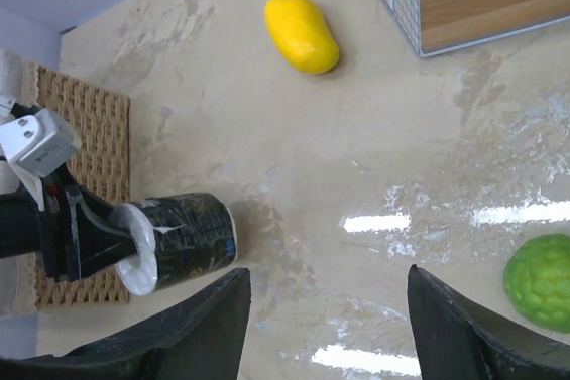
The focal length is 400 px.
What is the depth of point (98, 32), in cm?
74.9
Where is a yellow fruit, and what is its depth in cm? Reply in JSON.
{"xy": [297, 24], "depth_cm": 43.8}
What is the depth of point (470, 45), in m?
0.388
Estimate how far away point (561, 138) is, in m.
0.342
